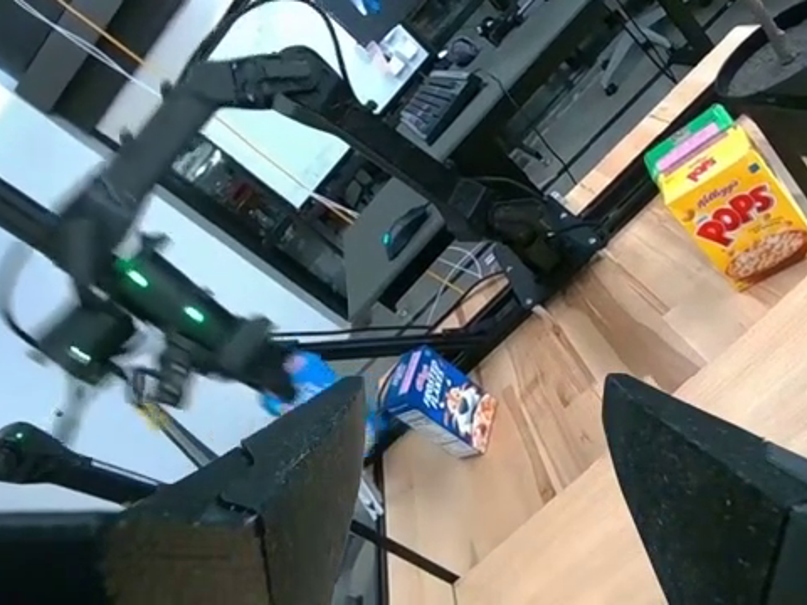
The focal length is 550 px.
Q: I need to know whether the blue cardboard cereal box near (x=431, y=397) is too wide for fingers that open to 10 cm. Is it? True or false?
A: False
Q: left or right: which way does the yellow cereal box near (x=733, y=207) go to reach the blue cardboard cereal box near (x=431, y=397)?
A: left
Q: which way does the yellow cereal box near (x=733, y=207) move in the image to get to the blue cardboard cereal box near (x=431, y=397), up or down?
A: down
